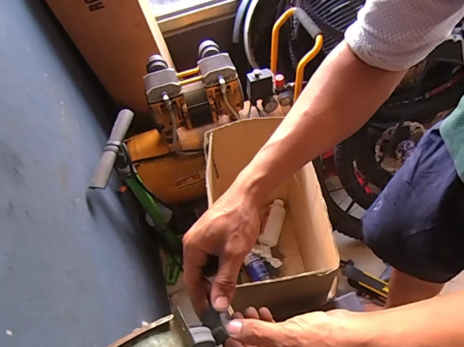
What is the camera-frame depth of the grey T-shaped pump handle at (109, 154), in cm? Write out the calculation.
Opposite edges: (128, 109), (96, 188)
Actual size across the line of sight ≈ 20.2 cm
Size in pixels = √((128 − 96)² + (188 − 109)²) = 85 px
Focal length ≈ 330 px
Distance = focal length × actual size / size in pixels = 330 × 20.2 / 85 = 78.4 cm
